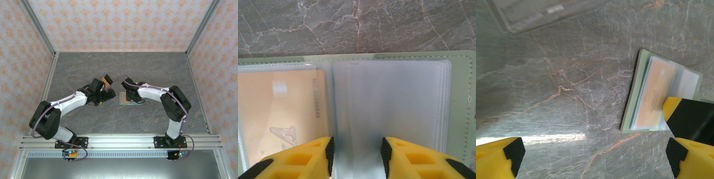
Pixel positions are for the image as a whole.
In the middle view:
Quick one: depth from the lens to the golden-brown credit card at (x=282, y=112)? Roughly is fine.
The golden-brown credit card at (x=282, y=112) sits about 9 centimetres away.
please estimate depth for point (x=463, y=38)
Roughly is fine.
The depth is 8 centimetres.
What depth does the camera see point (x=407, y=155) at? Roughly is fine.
It's 7 centimetres away.
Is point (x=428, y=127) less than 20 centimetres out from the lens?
Yes
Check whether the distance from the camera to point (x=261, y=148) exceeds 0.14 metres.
No
